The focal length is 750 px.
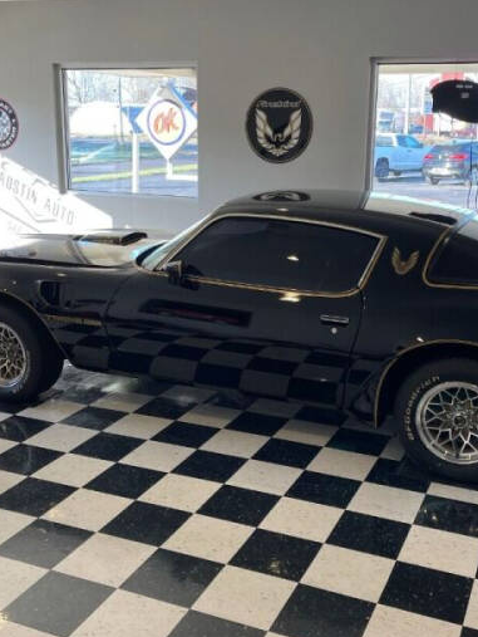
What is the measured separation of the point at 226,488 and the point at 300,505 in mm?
352

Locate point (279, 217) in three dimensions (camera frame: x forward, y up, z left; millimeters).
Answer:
(3714, 500, -201)

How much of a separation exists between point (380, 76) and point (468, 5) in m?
0.86

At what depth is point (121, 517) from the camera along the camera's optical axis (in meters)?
3.09

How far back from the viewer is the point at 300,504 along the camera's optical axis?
3.20 metres

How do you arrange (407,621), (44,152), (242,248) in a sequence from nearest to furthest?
(407,621)
(242,248)
(44,152)

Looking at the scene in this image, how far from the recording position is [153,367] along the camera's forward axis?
390cm

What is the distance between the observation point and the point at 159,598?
257 cm

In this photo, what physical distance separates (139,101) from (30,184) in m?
1.47

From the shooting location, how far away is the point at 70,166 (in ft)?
24.8

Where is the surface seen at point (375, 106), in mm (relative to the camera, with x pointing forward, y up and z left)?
(6132, 1756, -1133)

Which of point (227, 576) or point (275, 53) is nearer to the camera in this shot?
point (227, 576)

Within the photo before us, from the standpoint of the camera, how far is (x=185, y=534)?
2963 millimetres

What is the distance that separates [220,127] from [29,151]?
2153 millimetres

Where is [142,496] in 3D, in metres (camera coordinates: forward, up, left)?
(3.26, -0.77, 0.42)

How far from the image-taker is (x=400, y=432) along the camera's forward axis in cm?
342

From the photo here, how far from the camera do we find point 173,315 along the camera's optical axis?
3785mm

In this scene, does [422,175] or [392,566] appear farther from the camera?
[422,175]

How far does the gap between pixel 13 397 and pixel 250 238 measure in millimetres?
1668

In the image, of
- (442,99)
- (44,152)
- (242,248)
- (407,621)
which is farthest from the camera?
(44,152)

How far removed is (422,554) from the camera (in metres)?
2.83

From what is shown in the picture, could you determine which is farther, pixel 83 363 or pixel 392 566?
pixel 83 363

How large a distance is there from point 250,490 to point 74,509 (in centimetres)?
75
